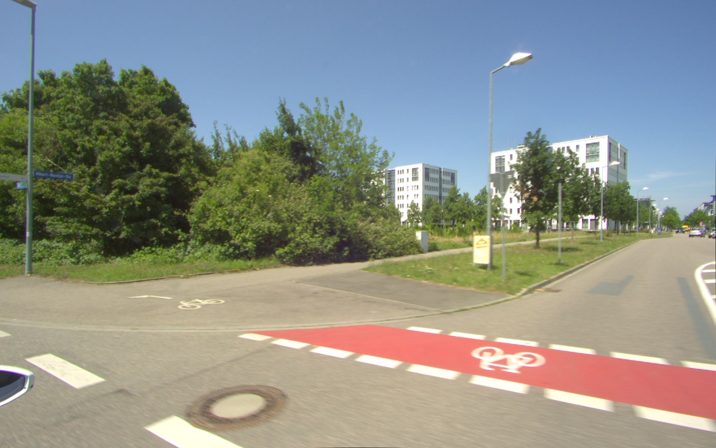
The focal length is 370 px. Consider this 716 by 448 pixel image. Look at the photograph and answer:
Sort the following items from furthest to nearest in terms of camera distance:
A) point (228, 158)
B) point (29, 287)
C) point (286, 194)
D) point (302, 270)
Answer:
point (228, 158) → point (286, 194) → point (302, 270) → point (29, 287)

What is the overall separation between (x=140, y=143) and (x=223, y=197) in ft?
15.8

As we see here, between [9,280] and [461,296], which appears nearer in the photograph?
[461,296]

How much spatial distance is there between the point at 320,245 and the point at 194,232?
579 centimetres

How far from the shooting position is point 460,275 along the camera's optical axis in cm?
1132

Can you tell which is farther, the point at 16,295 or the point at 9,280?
the point at 9,280

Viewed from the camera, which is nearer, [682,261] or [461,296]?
[461,296]

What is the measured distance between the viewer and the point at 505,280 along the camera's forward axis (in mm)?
10089

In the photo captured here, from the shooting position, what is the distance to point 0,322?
20.2ft

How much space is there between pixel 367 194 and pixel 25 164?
17.4 meters

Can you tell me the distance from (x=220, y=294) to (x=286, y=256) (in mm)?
5515

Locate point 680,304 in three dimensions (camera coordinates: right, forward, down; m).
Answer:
(6.90, 7.86, 1.51)

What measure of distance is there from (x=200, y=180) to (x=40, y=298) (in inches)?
387

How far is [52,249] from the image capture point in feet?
55.0

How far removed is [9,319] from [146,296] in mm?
2238

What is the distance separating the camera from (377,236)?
17.6 meters

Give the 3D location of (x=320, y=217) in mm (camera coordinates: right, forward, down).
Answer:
(-1556, 15218, -527)

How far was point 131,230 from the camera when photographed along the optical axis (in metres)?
15.3

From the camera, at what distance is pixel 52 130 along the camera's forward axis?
16.1 m

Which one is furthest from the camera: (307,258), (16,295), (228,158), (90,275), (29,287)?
(228,158)

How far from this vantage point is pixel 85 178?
16.2 meters

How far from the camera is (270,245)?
14328 millimetres

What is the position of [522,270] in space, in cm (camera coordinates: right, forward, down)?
(558, 1247, 128)
